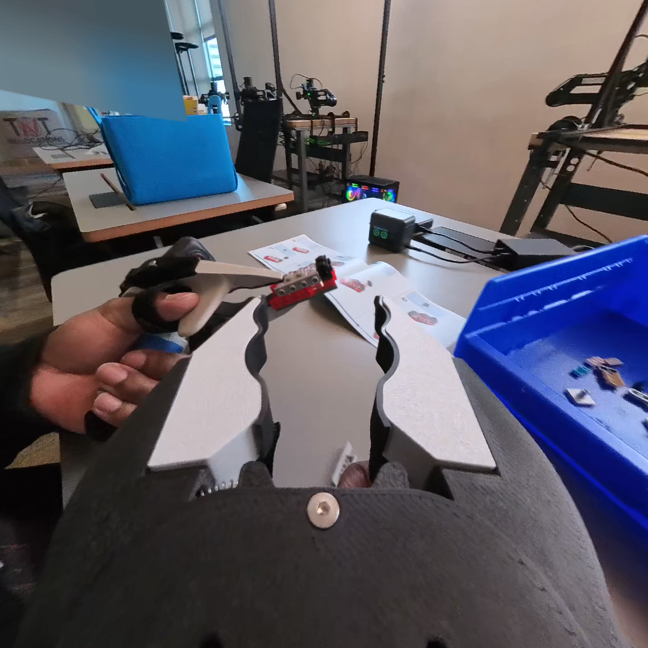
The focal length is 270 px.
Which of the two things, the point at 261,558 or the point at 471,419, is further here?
the point at 471,419

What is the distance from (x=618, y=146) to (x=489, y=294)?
1.426 metres

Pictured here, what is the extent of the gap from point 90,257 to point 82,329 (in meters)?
1.287

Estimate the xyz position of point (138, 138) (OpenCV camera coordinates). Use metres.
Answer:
(-0.615, -0.613, 0.901)

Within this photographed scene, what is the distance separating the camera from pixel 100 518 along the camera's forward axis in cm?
5.2

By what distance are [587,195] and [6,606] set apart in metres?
2.459

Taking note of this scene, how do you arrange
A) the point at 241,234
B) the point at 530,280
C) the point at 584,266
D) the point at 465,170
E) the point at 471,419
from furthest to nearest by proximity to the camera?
the point at 465,170 > the point at 241,234 > the point at 584,266 > the point at 530,280 > the point at 471,419

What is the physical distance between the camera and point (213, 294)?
0.190m

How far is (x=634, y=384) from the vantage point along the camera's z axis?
26.1 cm

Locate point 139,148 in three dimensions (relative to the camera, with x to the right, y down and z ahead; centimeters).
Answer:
(-62.0, -59.1, 91.4)

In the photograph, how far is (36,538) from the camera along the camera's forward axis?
0.690 ft

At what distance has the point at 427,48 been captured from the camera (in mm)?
2261

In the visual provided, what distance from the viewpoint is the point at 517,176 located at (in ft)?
7.108

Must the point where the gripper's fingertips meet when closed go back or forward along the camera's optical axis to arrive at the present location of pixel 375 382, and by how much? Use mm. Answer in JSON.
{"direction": "forward", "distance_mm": 119}

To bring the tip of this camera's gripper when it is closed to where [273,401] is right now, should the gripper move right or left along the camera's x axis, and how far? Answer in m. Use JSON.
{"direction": "left", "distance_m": 0.045}

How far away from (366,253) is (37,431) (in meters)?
0.470

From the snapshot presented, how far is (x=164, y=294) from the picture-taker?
0.191 metres

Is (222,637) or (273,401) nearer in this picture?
(222,637)

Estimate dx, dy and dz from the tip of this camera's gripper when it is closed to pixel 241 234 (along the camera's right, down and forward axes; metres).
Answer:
(-0.174, -0.176, 0.428)

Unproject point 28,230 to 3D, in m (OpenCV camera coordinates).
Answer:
(-1.086, -0.343, 0.999)

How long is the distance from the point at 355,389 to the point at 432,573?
0.224 m

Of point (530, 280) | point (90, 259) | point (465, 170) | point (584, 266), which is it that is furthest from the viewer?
point (465, 170)

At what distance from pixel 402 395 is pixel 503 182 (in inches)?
113.19

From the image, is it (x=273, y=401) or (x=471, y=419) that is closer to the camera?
(x=471, y=419)

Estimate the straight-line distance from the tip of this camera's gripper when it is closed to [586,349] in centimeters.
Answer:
33.2

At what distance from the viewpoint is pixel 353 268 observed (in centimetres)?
44.1

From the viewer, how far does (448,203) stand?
2.655 m
